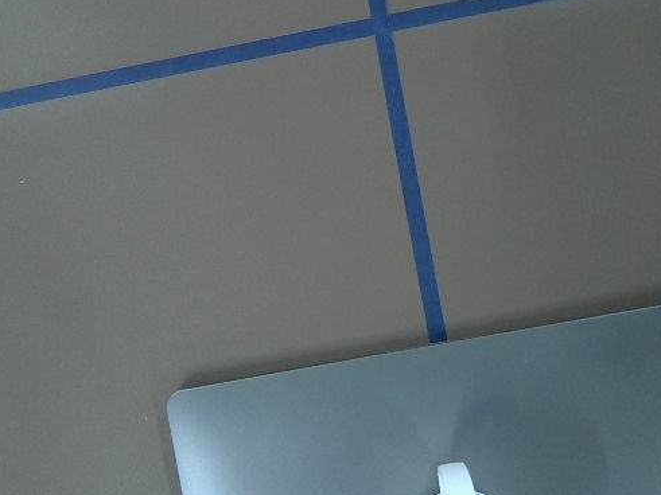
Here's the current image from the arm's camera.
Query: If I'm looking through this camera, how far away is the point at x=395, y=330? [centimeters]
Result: The point at x=395, y=330 sits about 35.8 centimeters away.
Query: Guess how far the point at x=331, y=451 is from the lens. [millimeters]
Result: Close to 356 millimeters.
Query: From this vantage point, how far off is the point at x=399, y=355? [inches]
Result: Roughly 13.9 inches.
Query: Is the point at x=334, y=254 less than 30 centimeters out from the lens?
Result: no
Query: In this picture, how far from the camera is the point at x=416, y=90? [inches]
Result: 14.2 inches.
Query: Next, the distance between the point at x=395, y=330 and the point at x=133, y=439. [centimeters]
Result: About 15.7 centimeters.
